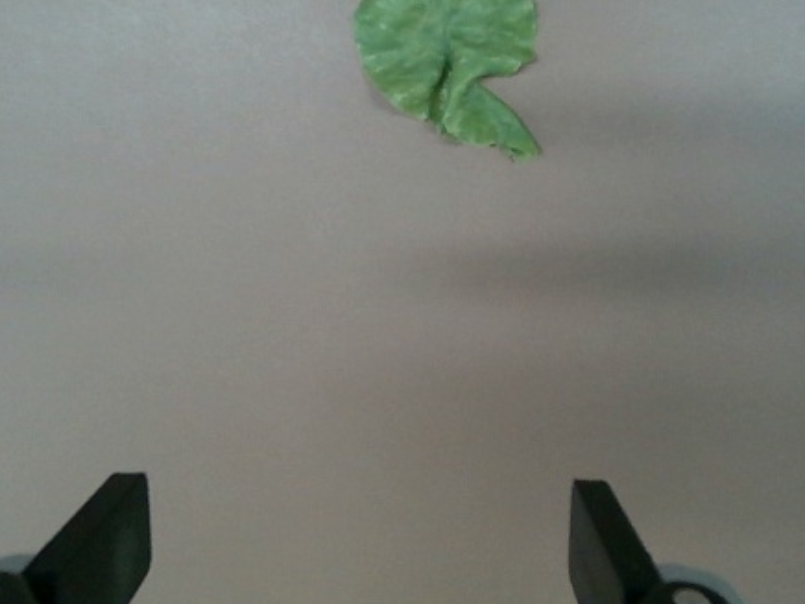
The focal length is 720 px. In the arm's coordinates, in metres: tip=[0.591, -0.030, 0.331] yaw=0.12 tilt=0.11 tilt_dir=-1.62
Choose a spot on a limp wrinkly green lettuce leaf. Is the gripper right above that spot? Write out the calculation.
Limp wrinkly green lettuce leaf: at (444, 23)
Where the gripper would land: (400, 238)
Gap right in the image ≈ 0.031 m
Gap up in the image ≈ 0.139 m
Image right, in the arm's axes = (cos(yaw), sin(yaw)) = (cos(0.12), sin(0.12)) = (0.993, 0.120)
Image up, in the arm's axes = (-sin(yaw), cos(yaw)) = (-0.120, 0.993)
Move = gap right × image right + gap up × image up = 0.031 × (0.993, 0.120) + 0.139 × (-0.120, 0.993) = (0.014, 0.142) m
New position = tip + move = (0.591, -0.030) + (0.014, 0.142) = (0.605, 0.112) m
Distance to move = √(0.014² + 0.142²) = 0.143 m
Lined up (within 0.02 m)? 0.143 ≥ 0.02, so no
